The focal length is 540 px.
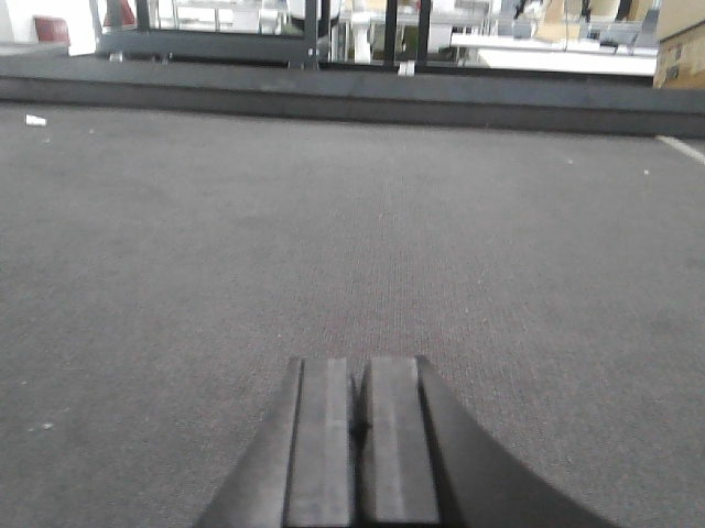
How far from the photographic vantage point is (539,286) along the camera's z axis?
45.0 centimetres

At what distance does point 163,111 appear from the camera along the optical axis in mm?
962

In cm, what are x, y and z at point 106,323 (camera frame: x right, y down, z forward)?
(-17.2, 5.5, 38.5)

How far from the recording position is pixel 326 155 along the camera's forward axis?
2.502 feet

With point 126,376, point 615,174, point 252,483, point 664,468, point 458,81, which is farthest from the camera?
point 458,81

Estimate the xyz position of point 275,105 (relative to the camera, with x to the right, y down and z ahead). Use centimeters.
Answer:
(-13.1, -24.6, 94.9)

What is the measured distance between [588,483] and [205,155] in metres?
0.617

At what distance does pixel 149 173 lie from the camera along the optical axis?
0.672 metres

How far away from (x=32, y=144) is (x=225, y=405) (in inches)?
24.17

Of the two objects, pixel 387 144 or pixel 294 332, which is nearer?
pixel 294 332

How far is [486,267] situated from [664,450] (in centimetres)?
21.0

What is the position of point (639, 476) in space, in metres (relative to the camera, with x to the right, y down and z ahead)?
(0.147, 0.118, 0.280)

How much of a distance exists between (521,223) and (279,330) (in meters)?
0.302

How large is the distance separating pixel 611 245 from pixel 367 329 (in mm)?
279

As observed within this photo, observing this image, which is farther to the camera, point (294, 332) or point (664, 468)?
point (294, 332)

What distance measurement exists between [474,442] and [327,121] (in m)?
0.900

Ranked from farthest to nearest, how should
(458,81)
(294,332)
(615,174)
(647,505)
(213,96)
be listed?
1. (213,96)
2. (458,81)
3. (615,174)
4. (294,332)
5. (647,505)

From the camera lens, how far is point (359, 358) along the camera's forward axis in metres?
0.359

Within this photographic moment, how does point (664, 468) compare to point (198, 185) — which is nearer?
point (664, 468)

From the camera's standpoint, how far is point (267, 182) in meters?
0.661

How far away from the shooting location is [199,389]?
0.326 m

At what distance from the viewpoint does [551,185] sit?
67.1 centimetres

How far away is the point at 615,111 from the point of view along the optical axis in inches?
34.69
